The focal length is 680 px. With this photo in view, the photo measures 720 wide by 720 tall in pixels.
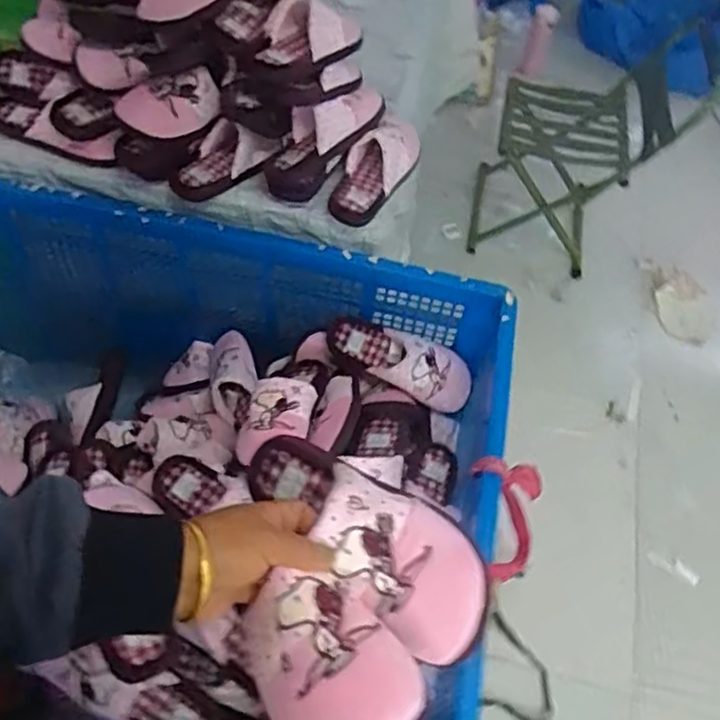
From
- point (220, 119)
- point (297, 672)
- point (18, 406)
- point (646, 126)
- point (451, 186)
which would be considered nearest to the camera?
point (297, 672)

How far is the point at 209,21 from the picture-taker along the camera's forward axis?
0.92 metres

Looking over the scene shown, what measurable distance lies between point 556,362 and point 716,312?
46.0 centimetres

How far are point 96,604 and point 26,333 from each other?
1.03m

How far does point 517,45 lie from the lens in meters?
2.17

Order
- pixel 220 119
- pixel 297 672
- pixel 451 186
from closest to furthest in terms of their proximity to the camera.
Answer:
pixel 297 672 < pixel 220 119 < pixel 451 186

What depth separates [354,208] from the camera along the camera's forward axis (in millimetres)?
1034

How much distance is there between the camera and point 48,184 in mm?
1026

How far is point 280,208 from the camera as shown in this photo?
1041mm

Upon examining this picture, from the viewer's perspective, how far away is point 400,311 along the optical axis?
105.3cm

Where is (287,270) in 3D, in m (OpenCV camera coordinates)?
(-0.110, -0.137, 1.036)

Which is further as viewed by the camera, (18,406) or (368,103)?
(18,406)

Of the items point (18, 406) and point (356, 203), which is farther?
point (18, 406)

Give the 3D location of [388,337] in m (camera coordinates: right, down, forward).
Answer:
(0.046, -0.035, 1.077)

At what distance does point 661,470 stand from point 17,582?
133.5 cm

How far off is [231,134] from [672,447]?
3.622ft

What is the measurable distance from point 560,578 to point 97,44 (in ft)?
3.94

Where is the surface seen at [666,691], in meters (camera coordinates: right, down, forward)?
(0.549, 0.594, 1.212)

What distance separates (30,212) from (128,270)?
0.546ft

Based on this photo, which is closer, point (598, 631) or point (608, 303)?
point (598, 631)

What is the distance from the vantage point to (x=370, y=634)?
0.46 meters

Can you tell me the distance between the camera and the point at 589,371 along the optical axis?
1559 millimetres

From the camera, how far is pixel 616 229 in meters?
1.77
